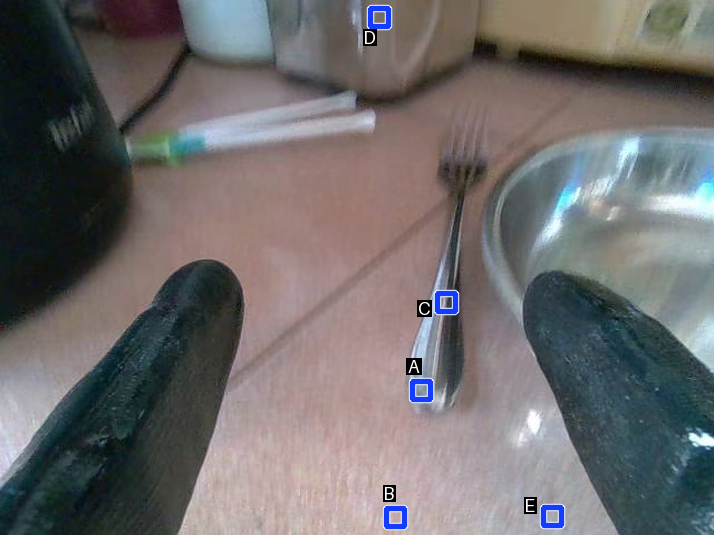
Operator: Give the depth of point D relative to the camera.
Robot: About 25.1 cm.
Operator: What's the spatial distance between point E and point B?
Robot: About 3.9 cm.
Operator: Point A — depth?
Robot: About 13.8 cm.
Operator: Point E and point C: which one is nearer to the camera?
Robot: Point E.
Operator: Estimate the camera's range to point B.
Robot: About 11.2 cm.
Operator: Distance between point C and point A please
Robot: About 3.8 cm.
